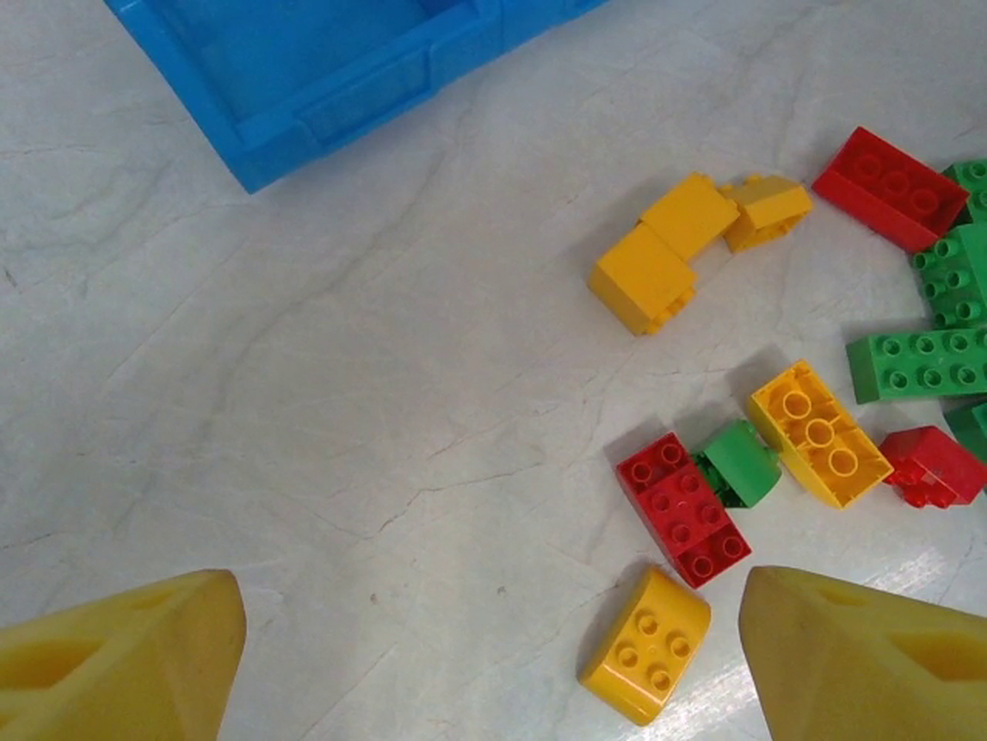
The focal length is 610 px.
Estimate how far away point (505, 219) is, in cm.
32.6
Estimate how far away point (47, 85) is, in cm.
35.1
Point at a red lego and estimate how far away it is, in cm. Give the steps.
Position in the image: (882, 186)
Edges: (836, 157), (948, 228)
Apparent size = sqrt((948 - 836)^2 + (228 - 157)^2) = 133 px
Real size ≈ 6.4 cm
Distance = focal length * real size / apparent size = 610 * 6.4 / 133 = 29.4 cm
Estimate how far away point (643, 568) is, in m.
0.286
